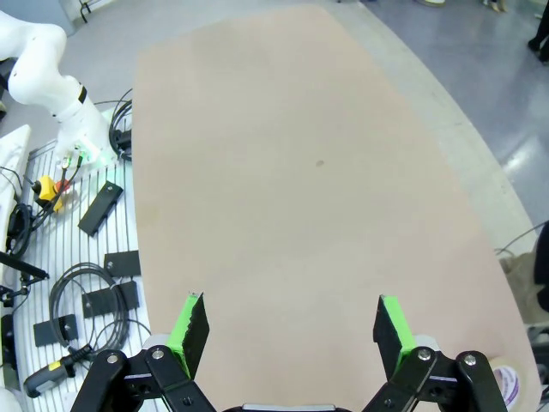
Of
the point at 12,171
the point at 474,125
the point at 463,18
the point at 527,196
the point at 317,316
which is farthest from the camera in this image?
the point at 463,18

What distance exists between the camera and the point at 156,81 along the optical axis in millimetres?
711

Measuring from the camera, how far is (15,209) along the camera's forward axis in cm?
70.0

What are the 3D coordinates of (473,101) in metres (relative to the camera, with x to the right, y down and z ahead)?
(1.385, -0.784, 1.761)

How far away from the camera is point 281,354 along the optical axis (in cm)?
42.5

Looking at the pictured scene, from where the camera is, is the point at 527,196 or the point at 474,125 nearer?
the point at 527,196

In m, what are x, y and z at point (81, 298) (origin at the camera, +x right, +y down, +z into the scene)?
(-0.466, 0.202, 0.629)

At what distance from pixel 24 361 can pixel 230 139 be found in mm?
783

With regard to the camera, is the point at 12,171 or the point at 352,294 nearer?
the point at 352,294

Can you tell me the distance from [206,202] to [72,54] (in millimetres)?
3196

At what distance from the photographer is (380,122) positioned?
590 mm

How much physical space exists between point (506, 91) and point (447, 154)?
3.409ft

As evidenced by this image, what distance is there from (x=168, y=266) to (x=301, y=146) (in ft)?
1.065

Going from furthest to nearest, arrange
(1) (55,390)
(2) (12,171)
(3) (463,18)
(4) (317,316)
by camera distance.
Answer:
1. (3) (463,18)
2. (2) (12,171)
3. (1) (55,390)
4. (4) (317,316)

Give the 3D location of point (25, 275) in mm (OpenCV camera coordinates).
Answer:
(-630, 155, 592)

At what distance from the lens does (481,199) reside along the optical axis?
145.9 centimetres

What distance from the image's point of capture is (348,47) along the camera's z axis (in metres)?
0.705

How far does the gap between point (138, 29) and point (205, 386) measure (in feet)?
10.217

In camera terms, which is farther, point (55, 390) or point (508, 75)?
point (508, 75)

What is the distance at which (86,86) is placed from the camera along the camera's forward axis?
6.947 feet

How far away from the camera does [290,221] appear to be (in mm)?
515

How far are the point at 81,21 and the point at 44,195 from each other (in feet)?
12.142

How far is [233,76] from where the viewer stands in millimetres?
683
